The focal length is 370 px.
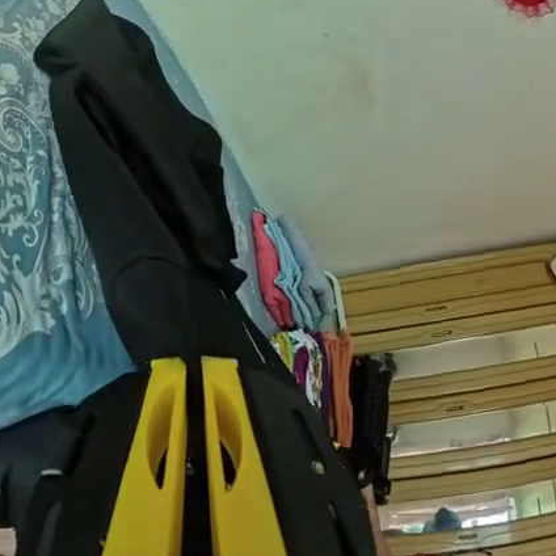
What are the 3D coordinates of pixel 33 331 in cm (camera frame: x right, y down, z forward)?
(-24.1, 4.3, 30.9)

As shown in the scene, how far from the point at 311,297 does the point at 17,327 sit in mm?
1125

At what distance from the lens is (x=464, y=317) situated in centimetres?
194.4

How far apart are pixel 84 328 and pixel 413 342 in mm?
1863

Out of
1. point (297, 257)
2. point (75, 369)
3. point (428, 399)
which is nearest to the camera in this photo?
point (75, 369)

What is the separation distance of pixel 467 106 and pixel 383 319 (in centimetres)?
117.5

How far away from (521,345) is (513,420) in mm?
403

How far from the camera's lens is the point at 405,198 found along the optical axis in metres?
1.739

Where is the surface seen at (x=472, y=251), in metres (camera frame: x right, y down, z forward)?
(1.171, -0.209, 2.134)

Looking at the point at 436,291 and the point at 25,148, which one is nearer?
the point at 25,148

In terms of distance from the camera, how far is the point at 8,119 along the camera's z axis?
1.143 ft

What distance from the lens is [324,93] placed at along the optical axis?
1.238 m

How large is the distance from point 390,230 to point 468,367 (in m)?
0.829

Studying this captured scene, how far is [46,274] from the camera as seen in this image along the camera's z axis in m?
0.354

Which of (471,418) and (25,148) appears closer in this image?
(25,148)

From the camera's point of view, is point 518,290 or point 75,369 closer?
point 75,369

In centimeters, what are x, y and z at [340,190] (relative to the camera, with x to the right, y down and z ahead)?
(28.2, -39.1, 166.6)

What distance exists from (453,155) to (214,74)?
1.012 meters

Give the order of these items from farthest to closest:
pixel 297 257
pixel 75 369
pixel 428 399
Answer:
1. pixel 428 399
2. pixel 297 257
3. pixel 75 369

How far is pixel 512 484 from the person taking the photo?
4.997ft

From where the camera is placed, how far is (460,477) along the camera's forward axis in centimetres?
160.7

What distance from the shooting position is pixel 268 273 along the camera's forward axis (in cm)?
132.2

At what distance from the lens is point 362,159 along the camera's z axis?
1520 millimetres
